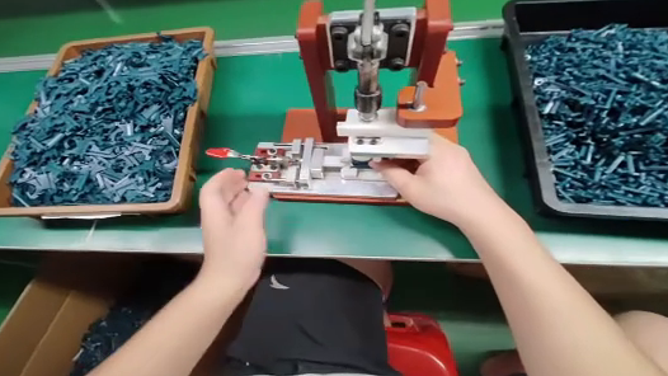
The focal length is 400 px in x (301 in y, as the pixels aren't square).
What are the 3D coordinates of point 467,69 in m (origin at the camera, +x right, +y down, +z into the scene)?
(0.176, -0.211, 0.537)

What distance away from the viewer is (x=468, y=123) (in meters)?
0.502

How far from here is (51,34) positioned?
4.522ft

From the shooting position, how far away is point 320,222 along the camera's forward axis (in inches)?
19.74

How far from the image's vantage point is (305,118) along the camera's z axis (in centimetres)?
48.4

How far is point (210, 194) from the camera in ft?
1.276

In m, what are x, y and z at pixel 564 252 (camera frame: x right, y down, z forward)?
(0.221, 0.081, 0.429)

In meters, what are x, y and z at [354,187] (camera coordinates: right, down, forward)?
(0.020, -0.001, 0.442)

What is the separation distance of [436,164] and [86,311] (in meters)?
0.997

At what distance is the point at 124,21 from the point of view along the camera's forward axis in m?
1.227

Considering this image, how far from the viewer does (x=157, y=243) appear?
0.452 meters

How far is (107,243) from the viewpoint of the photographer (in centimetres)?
45.8

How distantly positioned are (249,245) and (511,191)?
0.947 ft

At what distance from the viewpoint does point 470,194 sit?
37.5 cm
